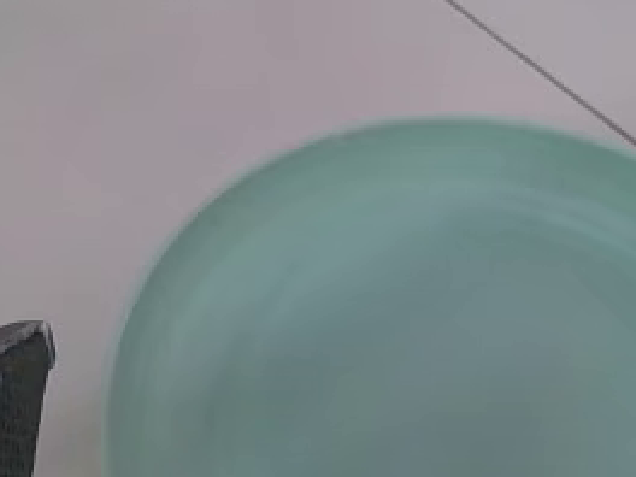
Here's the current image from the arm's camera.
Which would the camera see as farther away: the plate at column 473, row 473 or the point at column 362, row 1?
The point at column 362, row 1, I'd say.
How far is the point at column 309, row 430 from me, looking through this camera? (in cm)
I'd say 24.0 cm.
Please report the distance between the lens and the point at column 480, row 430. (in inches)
The camera is 9.7 in from the point at column 480, row 430.
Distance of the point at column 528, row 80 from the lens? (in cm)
Approximately 34.8 cm.
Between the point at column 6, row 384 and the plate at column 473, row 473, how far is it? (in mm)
174 mm
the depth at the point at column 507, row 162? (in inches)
Depth: 11.7 in.
